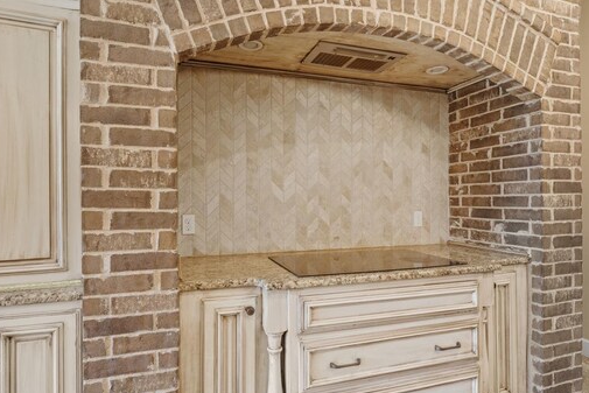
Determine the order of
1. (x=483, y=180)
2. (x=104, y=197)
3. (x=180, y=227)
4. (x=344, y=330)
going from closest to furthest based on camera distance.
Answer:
1. (x=104, y=197)
2. (x=344, y=330)
3. (x=180, y=227)
4. (x=483, y=180)

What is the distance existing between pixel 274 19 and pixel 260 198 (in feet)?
3.60

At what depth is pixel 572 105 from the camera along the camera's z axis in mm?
2355

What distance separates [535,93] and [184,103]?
1986mm

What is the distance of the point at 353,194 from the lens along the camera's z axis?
271cm

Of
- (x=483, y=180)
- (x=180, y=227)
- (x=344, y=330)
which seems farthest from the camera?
(x=483, y=180)

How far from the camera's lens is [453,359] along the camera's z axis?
197 cm

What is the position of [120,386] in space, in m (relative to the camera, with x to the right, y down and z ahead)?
(-0.66, 0.72, 1.45)

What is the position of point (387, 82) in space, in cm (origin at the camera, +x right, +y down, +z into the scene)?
(65, -79, 279)

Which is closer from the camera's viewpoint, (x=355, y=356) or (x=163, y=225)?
(x=163, y=225)

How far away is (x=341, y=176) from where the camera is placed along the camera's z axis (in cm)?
268

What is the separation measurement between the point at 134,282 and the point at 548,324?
225 centimetres

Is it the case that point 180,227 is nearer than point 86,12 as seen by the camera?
No

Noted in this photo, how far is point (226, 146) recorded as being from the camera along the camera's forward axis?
240cm

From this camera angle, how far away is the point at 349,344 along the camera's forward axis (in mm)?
1782

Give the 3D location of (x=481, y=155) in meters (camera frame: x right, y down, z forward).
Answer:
(1.25, -0.27, 2.69)

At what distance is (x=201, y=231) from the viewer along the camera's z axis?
2330 mm

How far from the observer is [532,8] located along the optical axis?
7.38 feet

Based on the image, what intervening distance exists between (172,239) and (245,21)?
3.08 ft

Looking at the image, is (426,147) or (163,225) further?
(426,147)

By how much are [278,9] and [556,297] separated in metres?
2.18

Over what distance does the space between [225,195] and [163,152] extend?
882mm

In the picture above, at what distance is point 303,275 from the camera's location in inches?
69.1
